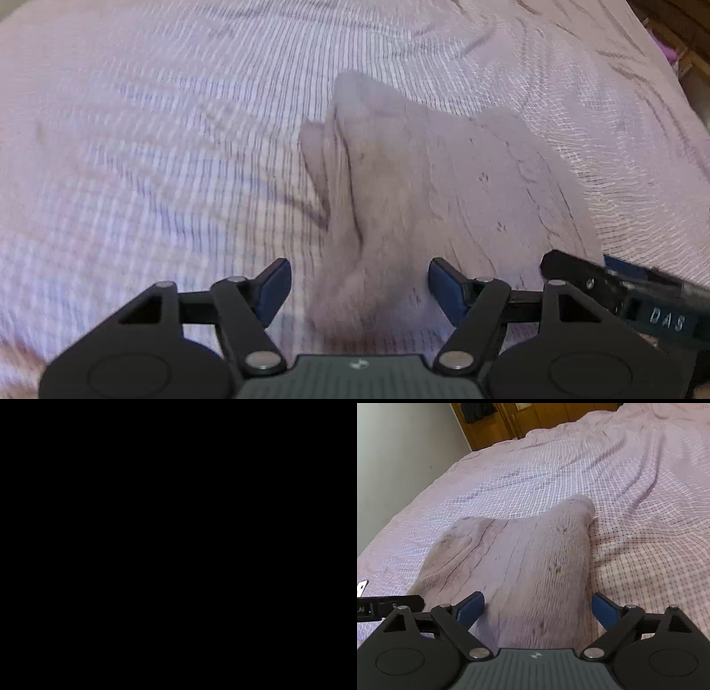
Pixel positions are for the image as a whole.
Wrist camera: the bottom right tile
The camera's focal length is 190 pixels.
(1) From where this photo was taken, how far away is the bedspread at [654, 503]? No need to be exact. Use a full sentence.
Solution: Looking through the camera, the bedspread at [654, 503] is about 0.3 m away.
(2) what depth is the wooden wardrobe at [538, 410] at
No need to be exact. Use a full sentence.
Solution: In camera coordinates, the wooden wardrobe at [538, 410] has a depth of 2.3 m.
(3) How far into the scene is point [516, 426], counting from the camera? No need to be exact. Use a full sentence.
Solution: The distance between the camera and point [516, 426] comes out to 2.6 m.
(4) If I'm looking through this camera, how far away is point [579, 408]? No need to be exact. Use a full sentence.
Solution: Point [579, 408] lies at roughly 2.1 m from the camera.
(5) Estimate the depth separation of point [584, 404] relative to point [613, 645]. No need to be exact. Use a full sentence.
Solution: Point [584, 404] is farther from the camera than point [613, 645] by 2.0 m.
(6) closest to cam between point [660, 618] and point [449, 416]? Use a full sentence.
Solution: In the comparison between point [660, 618] and point [449, 416], the closer to the camera is point [660, 618].
